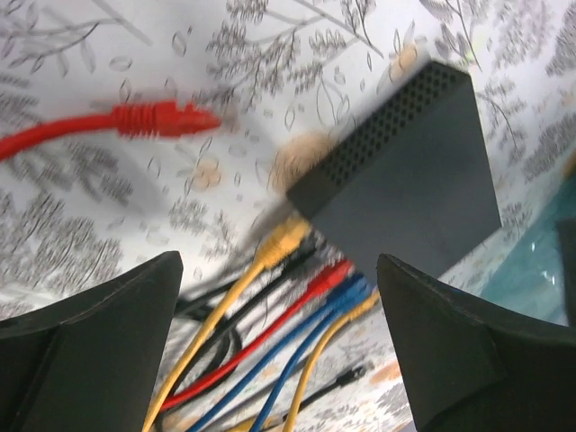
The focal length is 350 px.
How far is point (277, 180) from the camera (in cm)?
17.8
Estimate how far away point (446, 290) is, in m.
0.102
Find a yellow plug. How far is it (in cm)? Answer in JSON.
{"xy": [283, 241], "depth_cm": 18.3}
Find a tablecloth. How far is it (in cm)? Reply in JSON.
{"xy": [91, 217], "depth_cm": 14.7}
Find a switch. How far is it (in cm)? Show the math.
Position in the image: (405, 181)
Edge pixels: (345, 254), (481, 127)
Span in the image = sqrt((481 - 345)**2 + (254 - 127)**2) = 186 px
Physical span ~ 9.7 cm
Distance from the camera = focal length * physical span / span in the image = 350 * 9.7 / 186 = 18.3 cm
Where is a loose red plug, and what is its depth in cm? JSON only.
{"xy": [166, 119], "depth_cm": 12.2}
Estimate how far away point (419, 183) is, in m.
0.186
